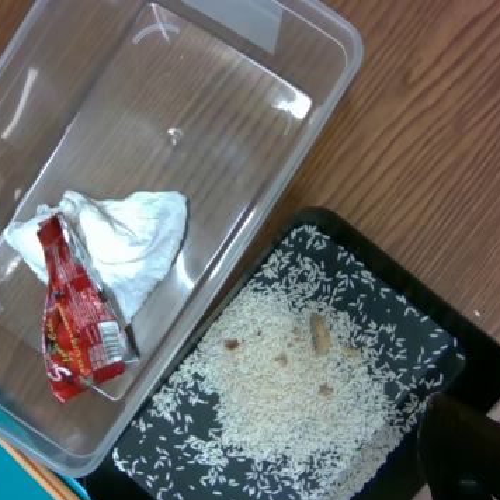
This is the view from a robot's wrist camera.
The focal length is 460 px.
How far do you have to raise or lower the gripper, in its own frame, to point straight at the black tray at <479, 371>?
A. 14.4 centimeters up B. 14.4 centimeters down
B

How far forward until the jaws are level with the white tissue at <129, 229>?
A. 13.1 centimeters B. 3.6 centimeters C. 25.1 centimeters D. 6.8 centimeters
C

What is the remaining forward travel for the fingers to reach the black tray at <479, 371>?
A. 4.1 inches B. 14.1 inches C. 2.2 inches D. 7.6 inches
D

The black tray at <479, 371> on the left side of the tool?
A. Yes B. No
B

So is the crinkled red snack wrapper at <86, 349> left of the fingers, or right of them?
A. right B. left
B

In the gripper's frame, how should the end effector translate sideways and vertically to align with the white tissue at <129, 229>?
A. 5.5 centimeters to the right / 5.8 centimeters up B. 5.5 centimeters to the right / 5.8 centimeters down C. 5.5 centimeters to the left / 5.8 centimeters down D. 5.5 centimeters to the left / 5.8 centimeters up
C

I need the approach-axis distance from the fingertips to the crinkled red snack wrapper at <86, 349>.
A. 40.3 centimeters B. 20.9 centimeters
B

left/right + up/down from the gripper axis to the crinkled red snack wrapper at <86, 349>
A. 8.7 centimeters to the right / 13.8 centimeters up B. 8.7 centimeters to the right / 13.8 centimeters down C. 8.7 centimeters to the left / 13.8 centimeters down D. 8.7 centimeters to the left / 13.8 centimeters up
C

